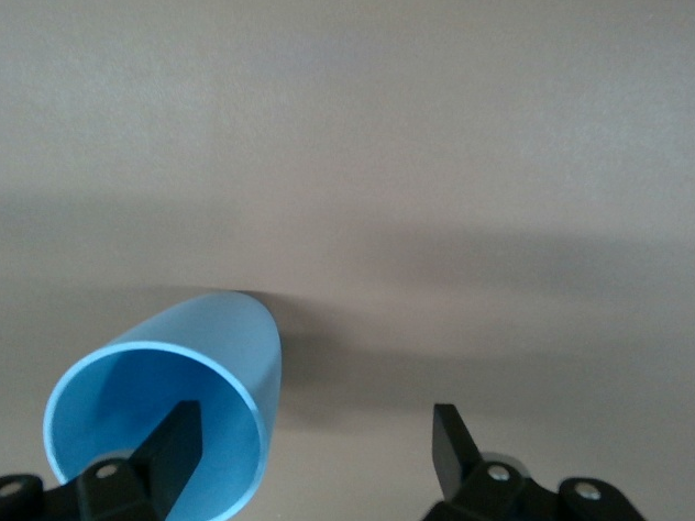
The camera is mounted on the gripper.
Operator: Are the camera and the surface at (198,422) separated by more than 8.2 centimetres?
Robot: Yes.
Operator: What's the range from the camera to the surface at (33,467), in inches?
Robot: Roughly 10.7 inches.
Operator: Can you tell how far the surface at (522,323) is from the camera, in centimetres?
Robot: Roughly 24.5 centimetres.
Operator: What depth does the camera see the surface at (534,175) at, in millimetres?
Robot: Roughly 227 millimetres.
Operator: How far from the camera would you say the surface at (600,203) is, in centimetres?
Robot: Roughly 22.9 centimetres.
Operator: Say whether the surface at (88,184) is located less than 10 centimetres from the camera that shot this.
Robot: No.
